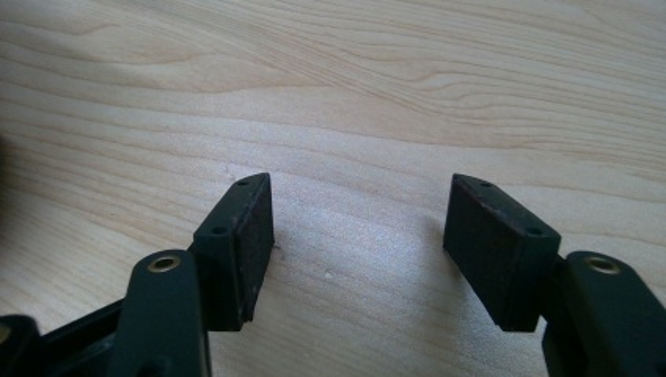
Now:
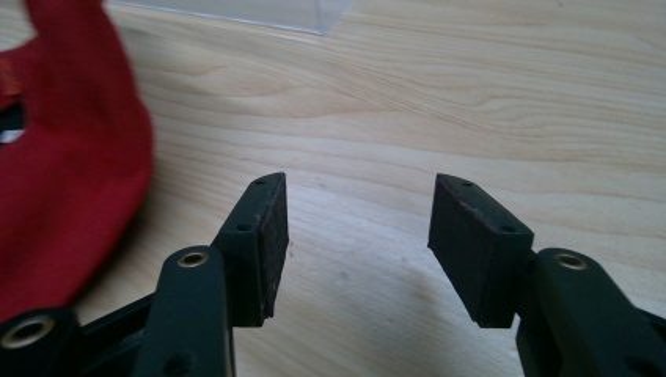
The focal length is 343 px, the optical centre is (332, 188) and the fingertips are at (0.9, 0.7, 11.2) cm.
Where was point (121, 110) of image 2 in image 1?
out of view
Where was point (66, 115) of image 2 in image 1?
out of view
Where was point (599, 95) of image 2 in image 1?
[548, 72]
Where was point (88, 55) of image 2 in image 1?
out of view
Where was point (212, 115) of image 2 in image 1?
[94, 87]
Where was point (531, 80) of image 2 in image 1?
[478, 54]
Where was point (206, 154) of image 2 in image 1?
[82, 139]
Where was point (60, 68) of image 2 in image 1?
out of view
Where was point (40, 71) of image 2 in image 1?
out of view
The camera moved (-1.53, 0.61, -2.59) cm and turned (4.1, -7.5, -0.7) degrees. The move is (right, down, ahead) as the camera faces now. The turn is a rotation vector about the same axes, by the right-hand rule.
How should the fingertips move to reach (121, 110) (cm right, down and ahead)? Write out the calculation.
Same point in image 1: out of view, so can't triangulate
Depth ≈ 15.9 cm
Right of the camera = (x − centre x) × depth ÷ focal length = (121 − 332) × 15.9 ÷ 343 = -9.8 cm
Down from the camera = (y − centre y) × depth ÷ focal length = (110 − 188) × 15.9 ÷ 343 = -3.6 cm
Offset = (right, down, depth) − fingertips = (-9.8, -3.6, 15.9) − (0.9, 0.7, 11.2) = (-10.7, -4.3, 4.7) cm
Is that point where the fingertips would close? no
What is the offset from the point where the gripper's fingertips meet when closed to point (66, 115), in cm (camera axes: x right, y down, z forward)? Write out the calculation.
Same point in image 1: out of view, so can't triangulate
Depth ≈ 16.8 cm
Right of the camera ≈ -13.2 cm
Down from the camera ≈ -3.6 cm
Offset = (right, down, depth) − fingertips = (-13.2, -3.6, 16.8) − (0.9, 0.7, 11.2) = (-14.1, -4.3, 5.6) cm
Is that point where the fingertips would close? no
